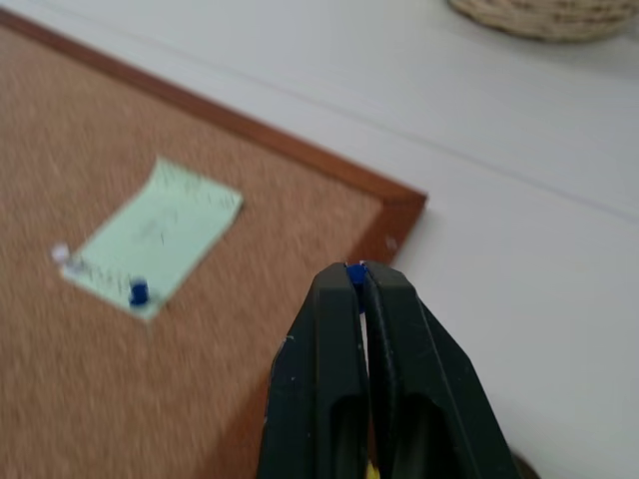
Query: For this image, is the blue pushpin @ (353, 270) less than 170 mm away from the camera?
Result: Yes.
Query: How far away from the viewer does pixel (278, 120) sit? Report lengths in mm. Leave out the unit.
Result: 255
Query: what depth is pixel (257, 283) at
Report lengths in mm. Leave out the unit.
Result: 175
